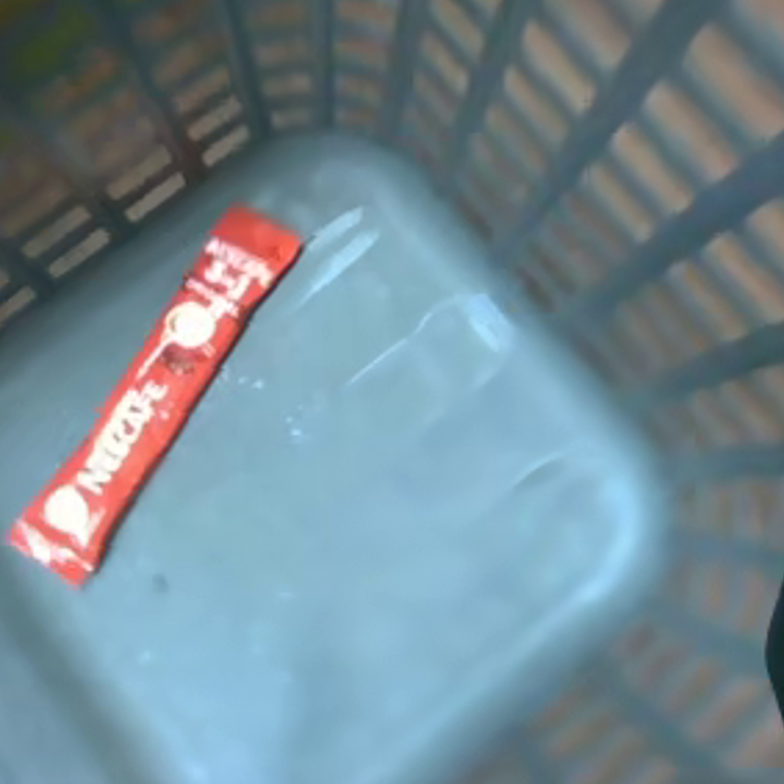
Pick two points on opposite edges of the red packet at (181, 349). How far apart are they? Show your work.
Real size ≈ 15.7 cm
Edge pixels: (44, 562), (265, 219)
Apparent size = √((265 − 44)² + (562 − 219)²) = 408 px
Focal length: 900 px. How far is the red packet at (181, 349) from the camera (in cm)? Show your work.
Depth = focal length × real size ÷ apparent size = 900 × 15.7 ÷ 408 = 34.6 cm
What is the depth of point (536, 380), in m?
0.350
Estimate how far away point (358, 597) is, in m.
0.338
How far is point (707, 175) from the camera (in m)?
0.198
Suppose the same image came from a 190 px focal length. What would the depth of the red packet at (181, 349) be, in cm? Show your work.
Depth = focal length × real size ÷ apparent size = 190 × 15.7 ÷ 408 = 7.3 cm
